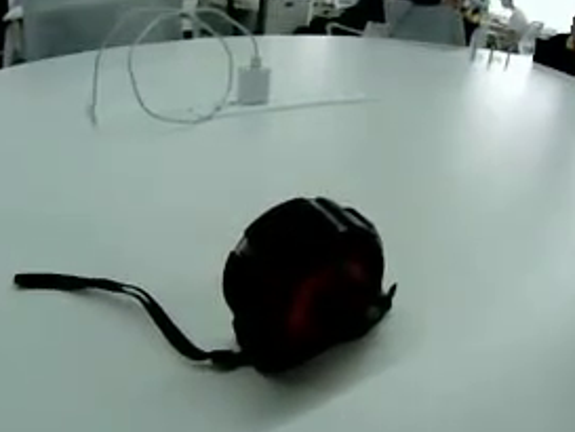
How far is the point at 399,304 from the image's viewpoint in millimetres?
299

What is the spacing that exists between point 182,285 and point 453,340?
189mm

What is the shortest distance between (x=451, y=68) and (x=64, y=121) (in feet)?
3.284

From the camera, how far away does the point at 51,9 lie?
98.8 cm

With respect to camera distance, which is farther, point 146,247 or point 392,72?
point 392,72

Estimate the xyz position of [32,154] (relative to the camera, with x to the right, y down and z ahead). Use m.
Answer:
(-0.313, -0.078, 0.477)

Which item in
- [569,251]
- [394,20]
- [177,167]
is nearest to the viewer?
[569,251]

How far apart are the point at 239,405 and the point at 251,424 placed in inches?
0.52

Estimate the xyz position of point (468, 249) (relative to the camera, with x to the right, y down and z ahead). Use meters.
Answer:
(0.156, 0.028, 0.363)

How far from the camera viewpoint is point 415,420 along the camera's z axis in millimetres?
219

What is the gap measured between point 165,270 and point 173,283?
1.6 centimetres

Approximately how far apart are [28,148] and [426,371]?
1.675 feet

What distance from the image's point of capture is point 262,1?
2.650 meters

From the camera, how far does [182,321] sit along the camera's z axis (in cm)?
27.4

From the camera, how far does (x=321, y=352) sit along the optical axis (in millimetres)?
240

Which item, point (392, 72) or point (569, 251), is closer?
point (569, 251)

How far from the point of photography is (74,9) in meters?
1.029

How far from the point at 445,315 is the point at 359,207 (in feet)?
0.486

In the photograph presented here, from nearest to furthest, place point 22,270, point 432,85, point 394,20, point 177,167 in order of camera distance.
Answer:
1. point 22,270
2. point 177,167
3. point 432,85
4. point 394,20

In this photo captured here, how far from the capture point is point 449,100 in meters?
0.812

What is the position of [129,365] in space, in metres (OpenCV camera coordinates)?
(-0.093, 0.084, 0.236)

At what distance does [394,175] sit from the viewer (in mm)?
477

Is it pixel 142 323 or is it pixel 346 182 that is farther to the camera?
pixel 346 182
